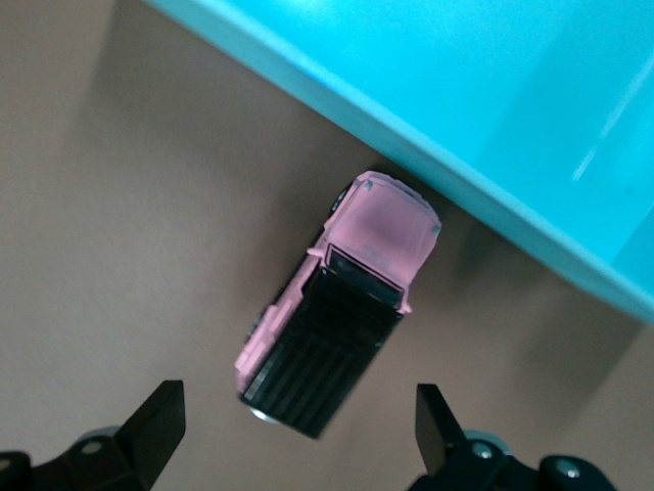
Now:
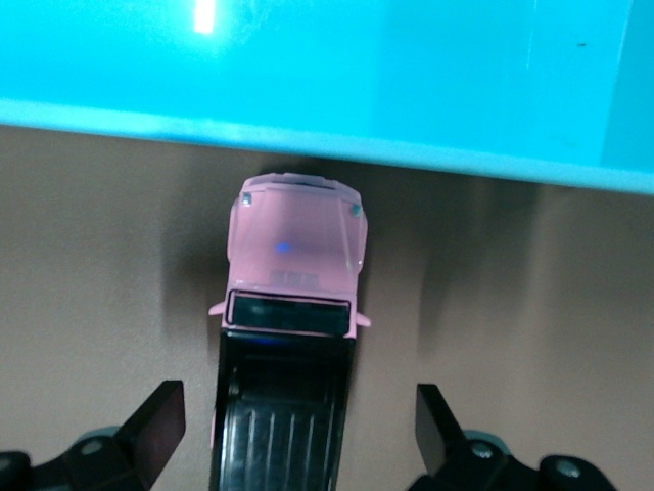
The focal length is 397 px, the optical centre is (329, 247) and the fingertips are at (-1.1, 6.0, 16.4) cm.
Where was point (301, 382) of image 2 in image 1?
[359, 328]
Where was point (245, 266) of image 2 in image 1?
[346, 231]
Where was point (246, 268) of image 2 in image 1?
[346, 233]
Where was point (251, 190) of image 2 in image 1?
[373, 181]
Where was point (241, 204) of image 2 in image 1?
[363, 187]
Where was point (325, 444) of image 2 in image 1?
[347, 377]
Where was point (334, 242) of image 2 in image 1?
[412, 245]
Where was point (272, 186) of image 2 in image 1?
[388, 185]
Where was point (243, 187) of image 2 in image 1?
[365, 175]
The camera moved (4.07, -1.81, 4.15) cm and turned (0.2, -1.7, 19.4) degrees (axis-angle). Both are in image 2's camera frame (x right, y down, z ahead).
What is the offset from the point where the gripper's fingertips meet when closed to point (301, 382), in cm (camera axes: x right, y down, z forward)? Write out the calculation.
Match in image 1: (359, 328)
Lens distortion: small
With the camera's turn undone = (359, 328) rotated by (-0.2, 1.7, -19.4) degrees = (396, 313)
Disparity in x = 396 - 301 = 95 px
Pixels from centre = 396 - 329 = 67 px
Depth = (focal length * move right - pixels from centre * move ahead) / disparity = (397 * 4.07 - 67 * 4.15) / 95 = (1615.79 - 278.05) / 95 = 1337.74 / 95 = 14.1 cm
Right of the camera = (x - centre x) * depth / focal length = (301 - 329) * 14.1 / 397 = -1.0 cm
Down from the camera = (y - centre y) * depth / focal length = (382 - 247) * 14.1 / 397 = 4.8 cm
From the fingertips = (right, down, depth) - fingertips = (-1.0, 4.8, 14.1) - (-1.1, 6.0, 16.4) = (0.1, -1.2, -2.3) cm
Between the fingers? maybe
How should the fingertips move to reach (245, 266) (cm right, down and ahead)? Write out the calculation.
Match in image 1: (346, 231)
Lens distortion: small
With the camera's turn undone = (346, 231) rotated by (-0.2, 1.7, -19.4) degrees = (352, 226)
Disparity in x = 352 - 245 = 107 px
Pixels from centre = 352 - 329 = 23 px
Depth = (focal length * move right - pixels from centre * move ahead) / disparity = (397 * 4.07 - 23 * 4.15) / 107 = (1615.79 - 95.45) / 107 = 1520.34 / 107 = 14.2 cm
Right of the camera = (x - centre x) * depth / focal length = (245 - 329) * 14.2 / 397 = -3.0 cm
Down from the camera = (y - centre y) * depth / focal length = (266 - 247) * 14.2 / 397 = 0.7 cm
From the fingertips = (right, down, depth) - fingertips = (-3.0, 0.7, 14.2) - (-1.1, 6.0, 16.4) = (-1.9, -5.3, -2.2) cm
Between the fingers? no
